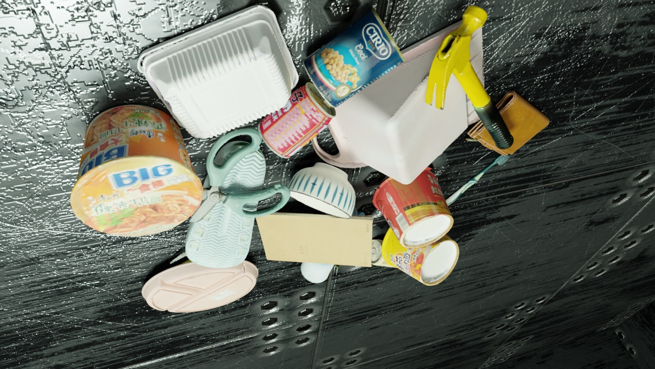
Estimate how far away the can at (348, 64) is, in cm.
59.6
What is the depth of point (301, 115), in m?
0.621
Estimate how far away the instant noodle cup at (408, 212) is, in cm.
90.6
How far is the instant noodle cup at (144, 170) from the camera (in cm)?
60.1
